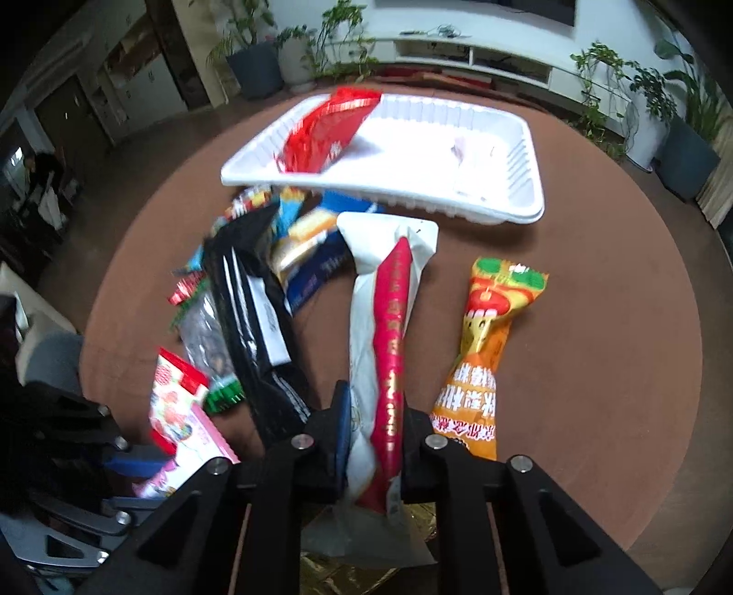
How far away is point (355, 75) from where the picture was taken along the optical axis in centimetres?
141.3

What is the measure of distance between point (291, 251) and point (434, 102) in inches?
10.02

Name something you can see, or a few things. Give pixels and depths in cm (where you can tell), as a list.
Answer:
- round brown tabletop (596,348): 12.9 cm
- white plastic tray (527,183): 16.8 cm
- orange tube-shaped snack packet (486,348): 11.8 cm
- red foil packet (325,133): 19.7 cm
- red strip (387,321)

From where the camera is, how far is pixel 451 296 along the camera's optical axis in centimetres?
15.6

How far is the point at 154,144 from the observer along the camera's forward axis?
6.152 ft

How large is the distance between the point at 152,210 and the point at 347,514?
37.8 centimetres

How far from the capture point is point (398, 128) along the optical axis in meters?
0.26

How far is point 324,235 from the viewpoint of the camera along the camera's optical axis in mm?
149

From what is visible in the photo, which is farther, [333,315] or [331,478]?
[333,315]

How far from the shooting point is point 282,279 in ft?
0.47

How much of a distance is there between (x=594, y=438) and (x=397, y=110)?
1.169 feet

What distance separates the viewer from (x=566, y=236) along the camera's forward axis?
6.69 inches

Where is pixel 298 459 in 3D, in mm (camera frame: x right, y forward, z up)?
(-19, 70, -40)

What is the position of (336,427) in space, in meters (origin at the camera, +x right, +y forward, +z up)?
(-0.010, 0.086, -0.036)

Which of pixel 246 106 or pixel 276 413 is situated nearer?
pixel 276 413

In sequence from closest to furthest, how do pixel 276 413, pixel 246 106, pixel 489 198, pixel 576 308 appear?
pixel 276 413, pixel 576 308, pixel 489 198, pixel 246 106

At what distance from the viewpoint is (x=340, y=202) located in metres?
0.16

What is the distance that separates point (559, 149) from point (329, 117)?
0.871 feet
